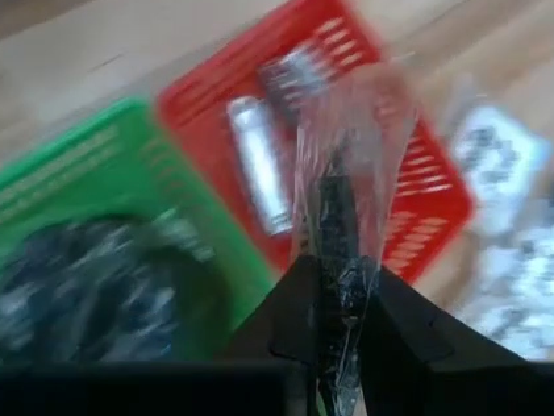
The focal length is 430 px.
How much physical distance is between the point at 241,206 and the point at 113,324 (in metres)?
0.097

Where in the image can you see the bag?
(340, 173)

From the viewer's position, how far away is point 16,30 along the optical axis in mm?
212

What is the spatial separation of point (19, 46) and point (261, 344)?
218 millimetres

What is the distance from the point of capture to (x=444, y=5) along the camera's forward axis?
0.299 m

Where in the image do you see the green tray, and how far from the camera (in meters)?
[36, 184], 0.172 meters

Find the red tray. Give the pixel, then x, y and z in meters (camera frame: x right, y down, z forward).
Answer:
[370, 58], at (0.051, -0.081, 0.228)

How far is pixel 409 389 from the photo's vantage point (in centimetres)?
6.6

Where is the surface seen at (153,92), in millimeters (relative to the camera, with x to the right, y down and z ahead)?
(-67, -63, 235)

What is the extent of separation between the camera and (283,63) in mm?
248

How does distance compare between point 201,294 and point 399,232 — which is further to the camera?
point 399,232

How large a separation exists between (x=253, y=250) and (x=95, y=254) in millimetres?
65

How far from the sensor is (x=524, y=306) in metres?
0.292

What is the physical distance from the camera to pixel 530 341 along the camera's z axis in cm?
28.2

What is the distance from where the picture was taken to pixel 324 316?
8.8 centimetres

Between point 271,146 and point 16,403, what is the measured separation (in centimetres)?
21.6

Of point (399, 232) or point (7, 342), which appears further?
point (399, 232)

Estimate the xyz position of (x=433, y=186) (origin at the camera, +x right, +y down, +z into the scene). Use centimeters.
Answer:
(9.3, -1.3, 24.8)

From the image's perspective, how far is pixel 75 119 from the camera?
0.222m

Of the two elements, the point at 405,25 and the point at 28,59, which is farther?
the point at 405,25
